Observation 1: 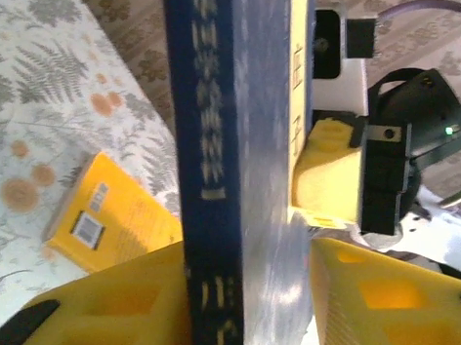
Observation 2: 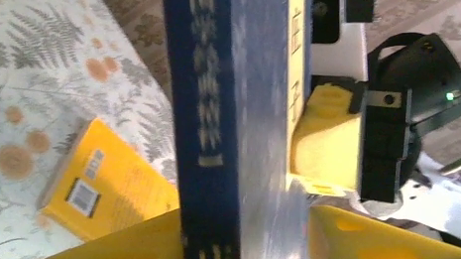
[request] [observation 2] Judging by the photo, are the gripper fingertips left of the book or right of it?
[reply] Right.
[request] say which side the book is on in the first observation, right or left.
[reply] Left.
